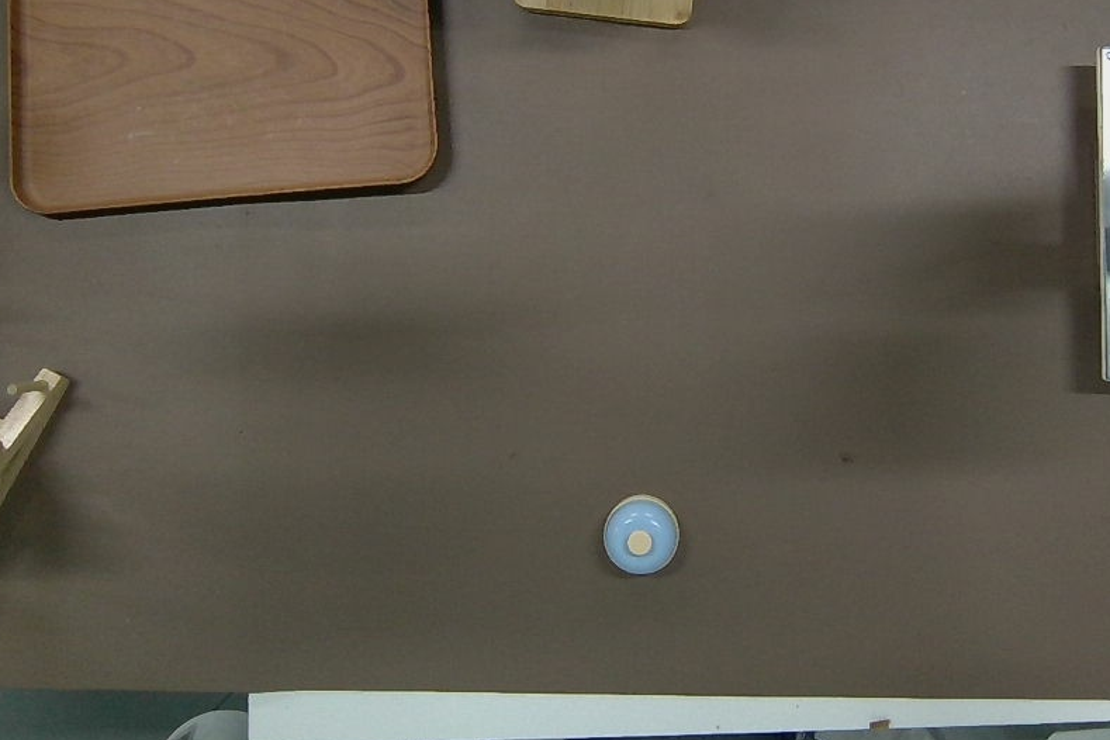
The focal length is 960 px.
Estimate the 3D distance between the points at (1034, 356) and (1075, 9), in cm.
31.7
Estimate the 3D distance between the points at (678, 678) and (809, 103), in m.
0.51
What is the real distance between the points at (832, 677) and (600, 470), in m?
0.26
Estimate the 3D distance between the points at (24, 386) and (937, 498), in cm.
78.3
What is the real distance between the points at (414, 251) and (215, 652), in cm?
37.4
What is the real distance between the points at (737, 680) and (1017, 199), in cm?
48.2
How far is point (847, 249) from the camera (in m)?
0.85
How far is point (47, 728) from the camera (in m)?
1.57
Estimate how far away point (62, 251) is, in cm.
84.7
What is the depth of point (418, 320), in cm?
84.8
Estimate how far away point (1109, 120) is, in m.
0.83
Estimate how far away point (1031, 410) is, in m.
0.84
